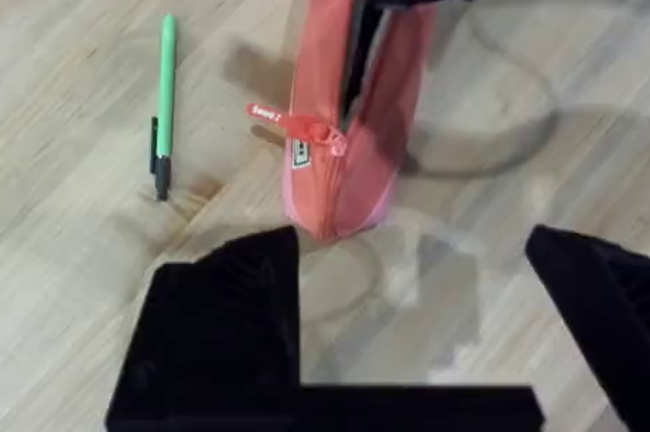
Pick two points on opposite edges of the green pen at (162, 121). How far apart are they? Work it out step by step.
Real span ≈ 14.4 cm
Opposite edges: (159, 199), (167, 15)
Apparent span = sqrt((167 - 159)^2 + (199 - 15)^2) = 184 px
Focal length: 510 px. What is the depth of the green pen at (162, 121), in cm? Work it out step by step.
Depth = focal length * real span / apparent span = 510 * 14.4 / 184 = 39.9 cm
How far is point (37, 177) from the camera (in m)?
0.38
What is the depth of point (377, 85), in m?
0.32
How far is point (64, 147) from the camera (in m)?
0.39
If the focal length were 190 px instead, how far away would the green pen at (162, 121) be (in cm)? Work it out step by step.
Depth = focal length * real span / apparent span = 190 * 14.4 / 184 = 14.9 cm
